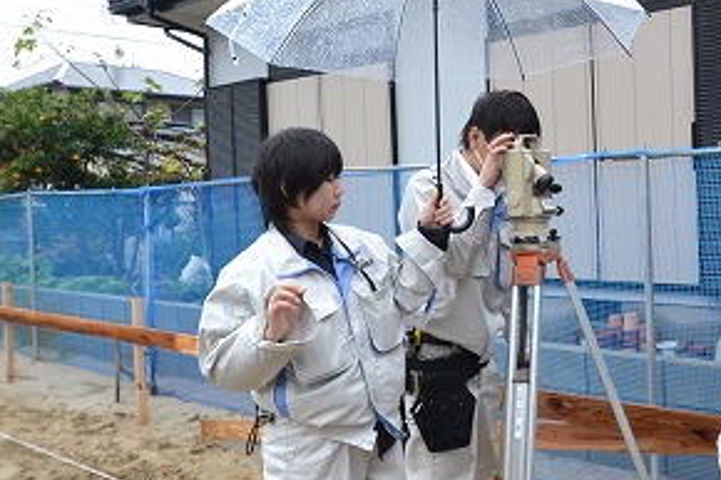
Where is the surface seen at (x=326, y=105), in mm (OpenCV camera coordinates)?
(-291, -1389, 8224)

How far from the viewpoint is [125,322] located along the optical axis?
7.93m

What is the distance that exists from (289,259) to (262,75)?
6958mm

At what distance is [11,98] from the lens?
12.2 m

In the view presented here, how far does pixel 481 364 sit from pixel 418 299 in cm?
47

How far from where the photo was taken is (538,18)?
11.0ft

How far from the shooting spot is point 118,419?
6.83 meters

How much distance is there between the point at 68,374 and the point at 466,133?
7182mm

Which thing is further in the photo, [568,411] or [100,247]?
[100,247]

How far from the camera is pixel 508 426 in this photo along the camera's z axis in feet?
7.75

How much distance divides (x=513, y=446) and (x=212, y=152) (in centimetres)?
809

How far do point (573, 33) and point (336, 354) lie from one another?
191cm

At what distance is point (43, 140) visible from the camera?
1214 cm

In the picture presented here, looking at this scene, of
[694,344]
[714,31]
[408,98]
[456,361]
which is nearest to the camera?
[456,361]

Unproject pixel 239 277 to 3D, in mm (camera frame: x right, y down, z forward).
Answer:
(-328, 105, 2387)

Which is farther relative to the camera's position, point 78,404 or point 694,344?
point 78,404

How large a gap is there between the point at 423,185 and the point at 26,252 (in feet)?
24.8

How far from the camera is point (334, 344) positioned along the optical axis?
2.35m

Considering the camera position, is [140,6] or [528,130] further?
[140,6]

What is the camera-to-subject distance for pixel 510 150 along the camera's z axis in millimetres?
2284

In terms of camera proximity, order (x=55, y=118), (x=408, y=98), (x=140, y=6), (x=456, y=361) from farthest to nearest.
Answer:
(x=55, y=118) → (x=140, y=6) → (x=408, y=98) → (x=456, y=361)

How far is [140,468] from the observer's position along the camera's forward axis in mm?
5478

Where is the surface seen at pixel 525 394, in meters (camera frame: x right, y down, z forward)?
(0.51, 0.46, 2.33)
